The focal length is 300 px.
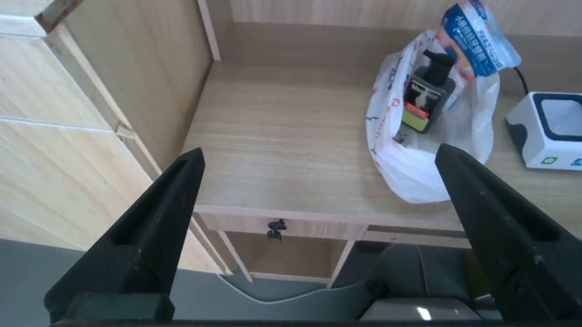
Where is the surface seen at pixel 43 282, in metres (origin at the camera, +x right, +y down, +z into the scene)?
(-0.894, 0.405, 1.096)

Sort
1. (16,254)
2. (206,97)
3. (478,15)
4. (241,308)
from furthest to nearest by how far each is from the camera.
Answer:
(16,254) → (241,308) → (206,97) → (478,15)

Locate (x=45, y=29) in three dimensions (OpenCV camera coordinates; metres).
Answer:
(-0.215, -0.124, 0.265)

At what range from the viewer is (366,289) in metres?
1.050

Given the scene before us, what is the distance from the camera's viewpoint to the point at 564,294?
0.069 m

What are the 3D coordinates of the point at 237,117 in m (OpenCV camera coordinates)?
(-0.093, -0.094, 0.540)

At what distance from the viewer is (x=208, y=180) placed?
1.541 feet

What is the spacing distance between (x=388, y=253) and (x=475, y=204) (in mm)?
1097

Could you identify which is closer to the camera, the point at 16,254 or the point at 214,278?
the point at 214,278

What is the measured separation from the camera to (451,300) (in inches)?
40.53

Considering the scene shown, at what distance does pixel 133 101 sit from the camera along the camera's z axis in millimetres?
397

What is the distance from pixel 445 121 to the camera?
1.750 feet

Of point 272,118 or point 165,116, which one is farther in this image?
point 272,118

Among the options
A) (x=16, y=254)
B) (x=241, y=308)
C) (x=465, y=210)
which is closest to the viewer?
(x=465, y=210)

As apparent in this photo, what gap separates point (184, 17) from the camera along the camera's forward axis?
1.633ft

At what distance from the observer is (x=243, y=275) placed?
1.075 metres

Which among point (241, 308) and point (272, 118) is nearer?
point (272, 118)

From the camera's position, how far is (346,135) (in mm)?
520

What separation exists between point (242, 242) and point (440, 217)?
0.537 m

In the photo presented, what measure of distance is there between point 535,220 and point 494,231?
11 millimetres

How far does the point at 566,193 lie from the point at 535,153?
3.05 inches

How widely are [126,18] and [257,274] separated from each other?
0.818m

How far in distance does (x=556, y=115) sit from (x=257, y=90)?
0.494 metres
